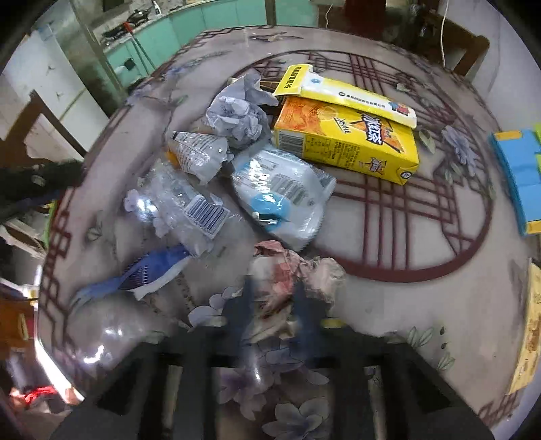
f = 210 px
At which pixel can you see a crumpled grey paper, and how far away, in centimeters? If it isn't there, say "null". (236,114), 16.5 centimeters
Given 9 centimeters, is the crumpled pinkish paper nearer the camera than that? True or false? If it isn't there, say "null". False
